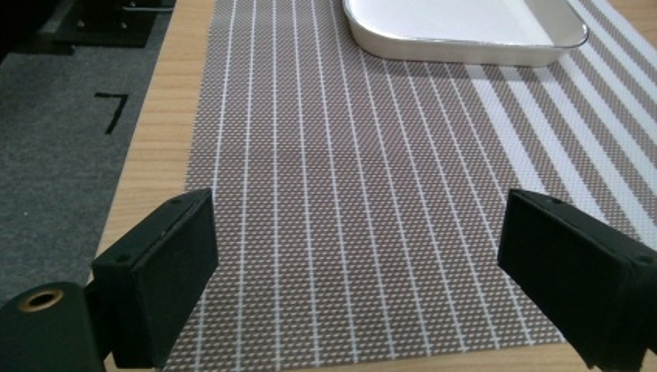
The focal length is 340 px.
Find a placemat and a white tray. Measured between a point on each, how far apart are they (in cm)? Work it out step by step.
Placemat: at (349, 169), depth ≈ 15.3 cm
White tray: at (465, 30), depth ≈ 22.4 cm
Gap across the image ≈ 12.8 cm
Depth gap = 22.4 - 15.3 = 7.1 cm
Straight-line distance = sqrt(gap across the image^2 + depth gap^2) = sqrt(12.8^2 + 7.1^2) = 14.6 cm
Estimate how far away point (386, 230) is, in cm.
13.8
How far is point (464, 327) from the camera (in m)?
0.12
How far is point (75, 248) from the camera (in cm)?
76.9
